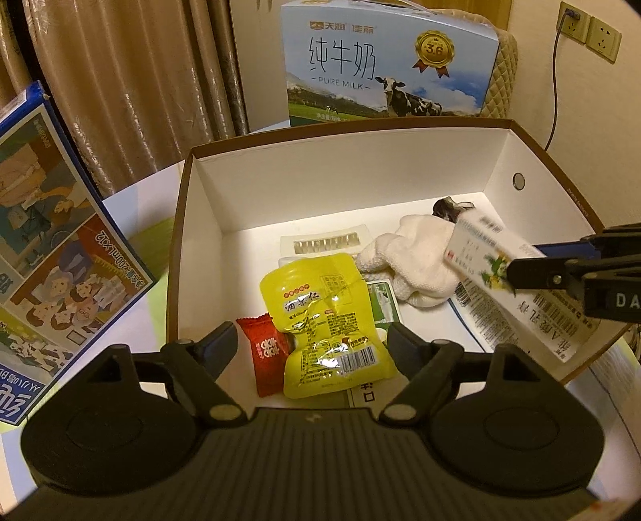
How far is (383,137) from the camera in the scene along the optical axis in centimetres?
25.6

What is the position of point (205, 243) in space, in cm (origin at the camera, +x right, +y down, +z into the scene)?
(-9.1, -1.0, 24.2)

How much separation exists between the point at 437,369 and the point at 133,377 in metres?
0.088

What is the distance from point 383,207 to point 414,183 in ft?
0.149

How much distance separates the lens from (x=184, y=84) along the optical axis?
0.986 metres

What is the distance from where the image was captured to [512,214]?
30.1 cm

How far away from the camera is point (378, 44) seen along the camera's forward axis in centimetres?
28.8

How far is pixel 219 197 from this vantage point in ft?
0.912

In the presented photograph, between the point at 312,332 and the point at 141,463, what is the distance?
0.583ft

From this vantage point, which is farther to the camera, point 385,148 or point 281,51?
point 281,51

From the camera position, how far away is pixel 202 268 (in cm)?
21.8

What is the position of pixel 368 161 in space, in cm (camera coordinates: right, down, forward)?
(5.3, -9.0, 27.8)

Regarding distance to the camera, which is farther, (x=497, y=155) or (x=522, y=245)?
(x=497, y=155)

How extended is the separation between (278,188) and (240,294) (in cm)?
10.8

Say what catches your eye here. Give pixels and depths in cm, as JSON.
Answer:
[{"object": "open cardboard box", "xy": [180, 256], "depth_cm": 17.4}, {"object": "yellow snack pouch", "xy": [324, 320], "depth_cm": 21.4}, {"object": "red candy packet", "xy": [266, 353], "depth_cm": 22.2}, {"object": "white cloth", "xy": [408, 261], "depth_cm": 22.8}, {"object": "pure-milk carton", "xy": [384, 67], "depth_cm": 30.9}, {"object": "blue drink case", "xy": [60, 256], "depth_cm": 17.4}]

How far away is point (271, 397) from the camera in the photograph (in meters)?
0.220

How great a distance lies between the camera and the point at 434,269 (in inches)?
8.87

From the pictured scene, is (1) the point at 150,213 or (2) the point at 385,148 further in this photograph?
(1) the point at 150,213
